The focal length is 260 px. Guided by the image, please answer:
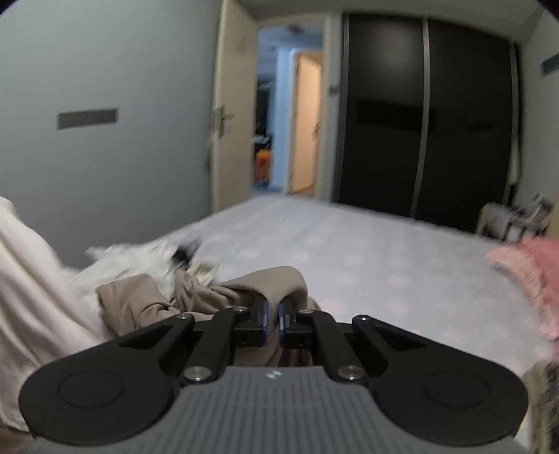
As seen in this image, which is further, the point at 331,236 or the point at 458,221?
the point at 458,221

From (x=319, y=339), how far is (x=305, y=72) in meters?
4.094

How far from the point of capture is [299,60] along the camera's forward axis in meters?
3.127

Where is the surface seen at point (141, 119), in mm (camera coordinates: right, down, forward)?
(-881, -777, 1442)

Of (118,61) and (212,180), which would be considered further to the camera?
(212,180)

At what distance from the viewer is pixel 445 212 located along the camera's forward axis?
1.966 metres

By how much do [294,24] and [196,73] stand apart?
1.306 m

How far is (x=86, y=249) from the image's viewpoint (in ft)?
4.331

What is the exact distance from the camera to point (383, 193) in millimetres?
2200

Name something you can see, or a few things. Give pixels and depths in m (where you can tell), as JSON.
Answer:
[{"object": "white garment", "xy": [136, 260], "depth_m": 0.499}, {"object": "cream fabric", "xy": [31, 279]}, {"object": "pink cloth", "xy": [531, 272]}, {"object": "pale dotted sheet", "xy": [367, 251], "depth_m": 0.948}, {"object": "beige garment", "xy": [196, 293]}, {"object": "open doorway", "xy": [280, 112], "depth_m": 3.440}]

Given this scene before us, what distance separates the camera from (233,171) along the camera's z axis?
7.532ft

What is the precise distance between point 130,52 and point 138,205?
1058 millimetres

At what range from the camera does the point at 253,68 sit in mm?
2246

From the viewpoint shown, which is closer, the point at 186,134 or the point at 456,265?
the point at 456,265

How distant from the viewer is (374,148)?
2.122m

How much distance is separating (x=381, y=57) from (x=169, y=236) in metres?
2.265

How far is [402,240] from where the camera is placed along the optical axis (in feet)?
3.551

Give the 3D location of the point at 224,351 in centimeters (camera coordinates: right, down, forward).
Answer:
(-1.4, 3.3, 6.8)
